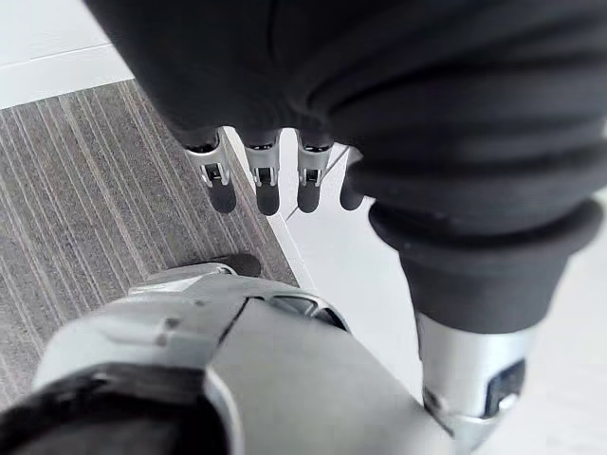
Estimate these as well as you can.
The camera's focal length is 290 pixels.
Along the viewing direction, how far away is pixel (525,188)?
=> 0.041 m.
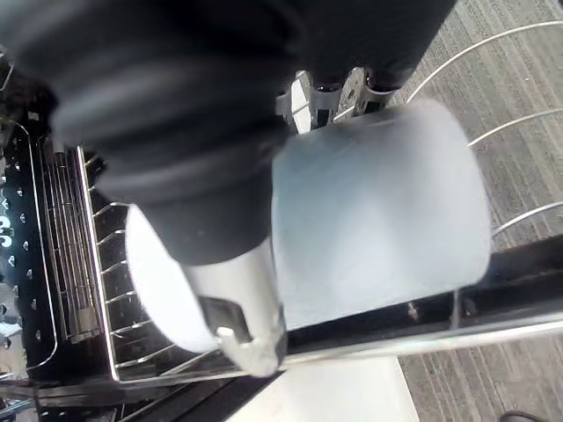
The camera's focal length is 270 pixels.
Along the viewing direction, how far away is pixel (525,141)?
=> 0.465 m.
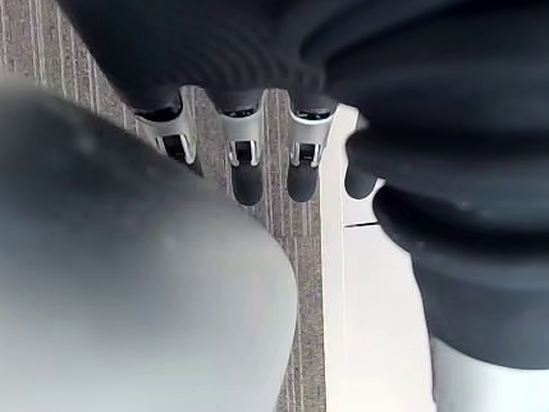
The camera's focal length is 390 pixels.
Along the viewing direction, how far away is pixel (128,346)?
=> 0.093 m.
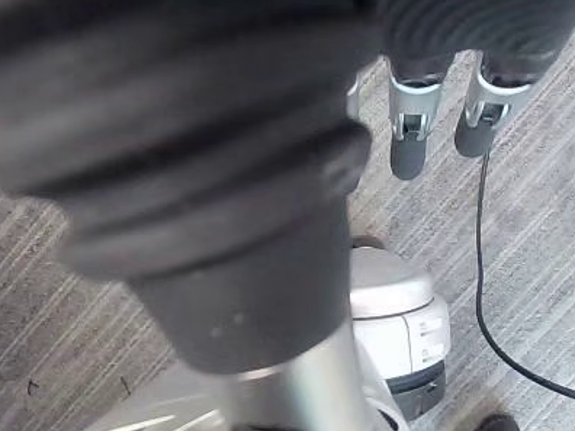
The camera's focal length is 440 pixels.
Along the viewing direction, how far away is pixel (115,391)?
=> 0.677 m.
